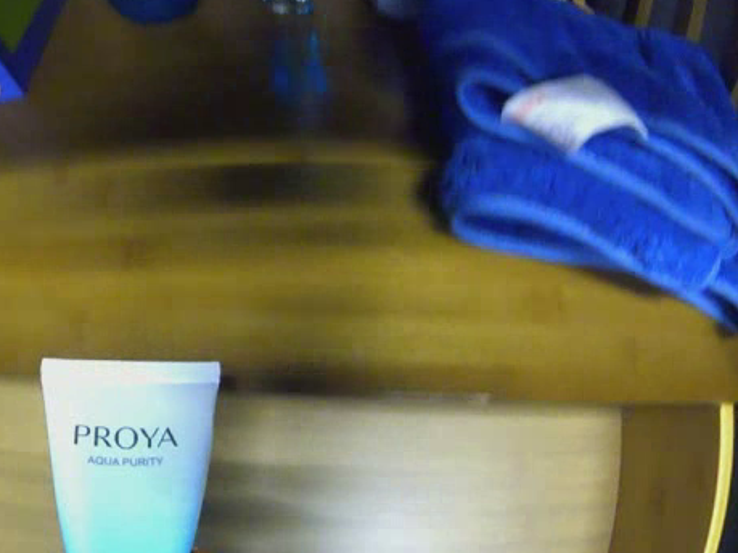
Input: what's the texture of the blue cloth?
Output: Fluffy, with smooth edging
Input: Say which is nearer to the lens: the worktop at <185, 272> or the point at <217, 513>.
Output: worktop
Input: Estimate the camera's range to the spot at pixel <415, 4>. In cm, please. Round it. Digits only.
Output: 28
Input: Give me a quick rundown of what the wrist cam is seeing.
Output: A brown wooden surface with a lighter, shiny area at the bottom of the view. A white and pale blue tube stands out at the lower left, and a folded blue cloth lies at the upper right. A few blurry items, some of them blue, are cut off along the top edge.
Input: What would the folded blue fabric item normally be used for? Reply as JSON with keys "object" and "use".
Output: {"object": "blue towel or cloth", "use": "drying or wiping things"}
